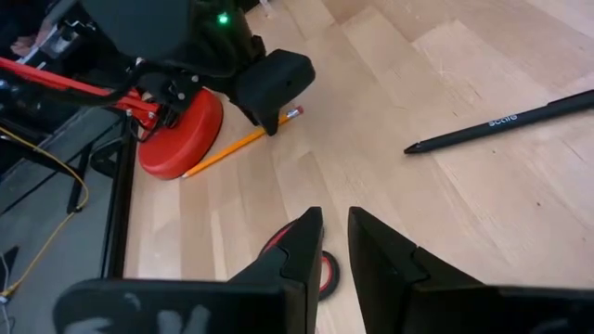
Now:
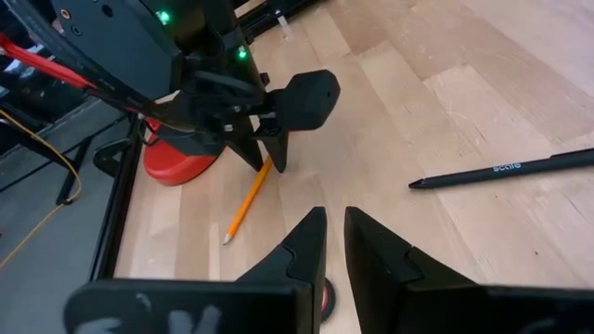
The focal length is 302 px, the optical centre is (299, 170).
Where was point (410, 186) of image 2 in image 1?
[405, 151]
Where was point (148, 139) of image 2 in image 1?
[140, 136]
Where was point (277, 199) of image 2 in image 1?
[274, 181]
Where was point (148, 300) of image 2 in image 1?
on the gripper
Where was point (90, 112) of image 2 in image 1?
[87, 119]
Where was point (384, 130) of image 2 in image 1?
[375, 98]
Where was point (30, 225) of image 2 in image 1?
[44, 236]
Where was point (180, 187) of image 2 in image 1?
[177, 180]
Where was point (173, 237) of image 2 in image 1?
[175, 230]
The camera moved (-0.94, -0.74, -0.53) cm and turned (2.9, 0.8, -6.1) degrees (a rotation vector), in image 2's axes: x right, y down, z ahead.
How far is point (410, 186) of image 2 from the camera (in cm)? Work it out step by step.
Same point in image 1: (405, 151)
Lens distortion: small
With the camera's turn undone = (405, 151) rotated by (-2.9, -0.8, 6.1) degrees = (401, 177)
Disparity in x = 401 − 410 = -9 px, too small to triangulate
Depth ≈ 26.3 cm
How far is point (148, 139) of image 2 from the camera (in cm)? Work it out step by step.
Same point in image 1: (140, 136)
Lens distortion: small
With the camera's turn undone = (140, 136) rotated by (-2.9, -0.8, 6.1) degrees = (139, 134)
Disparity in x = 139 − 148 = -9 px, too small to triangulate
Depth ≈ 47.1 cm
